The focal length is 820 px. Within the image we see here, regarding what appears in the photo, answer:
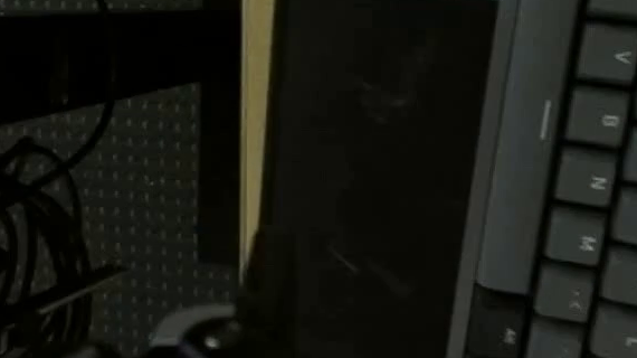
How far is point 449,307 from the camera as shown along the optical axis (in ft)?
0.974

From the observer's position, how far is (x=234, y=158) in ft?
3.697

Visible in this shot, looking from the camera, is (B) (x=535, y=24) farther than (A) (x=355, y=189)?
No

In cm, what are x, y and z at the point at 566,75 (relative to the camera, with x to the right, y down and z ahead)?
(7.4, -3.1, 24.2)

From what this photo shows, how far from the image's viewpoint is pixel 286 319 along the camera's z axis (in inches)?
5.10

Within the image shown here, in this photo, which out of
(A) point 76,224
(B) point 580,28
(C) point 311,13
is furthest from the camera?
(A) point 76,224

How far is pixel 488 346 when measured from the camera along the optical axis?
26.8 centimetres

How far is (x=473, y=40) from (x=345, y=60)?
4.6cm

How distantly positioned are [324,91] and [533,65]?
3.17 inches

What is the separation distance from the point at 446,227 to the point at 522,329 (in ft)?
0.155

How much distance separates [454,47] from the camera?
0.277 m

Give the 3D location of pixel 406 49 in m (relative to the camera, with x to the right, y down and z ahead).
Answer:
(0.031, -0.045, 0.282)

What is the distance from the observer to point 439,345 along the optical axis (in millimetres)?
301

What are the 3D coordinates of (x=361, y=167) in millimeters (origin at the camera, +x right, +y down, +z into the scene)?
(16, -4, 297)

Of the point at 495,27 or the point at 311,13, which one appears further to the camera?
the point at 311,13

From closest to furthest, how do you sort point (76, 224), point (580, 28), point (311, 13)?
point (580, 28)
point (311, 13)
point (76, 224)

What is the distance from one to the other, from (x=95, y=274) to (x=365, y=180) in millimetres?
363

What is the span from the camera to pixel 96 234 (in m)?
1.258

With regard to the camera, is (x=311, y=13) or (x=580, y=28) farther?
(x=311, y=13)

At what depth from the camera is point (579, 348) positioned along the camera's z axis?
253 millimetres

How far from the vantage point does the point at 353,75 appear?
0.290 m

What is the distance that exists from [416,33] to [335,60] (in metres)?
0.031

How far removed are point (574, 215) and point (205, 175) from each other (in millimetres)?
932
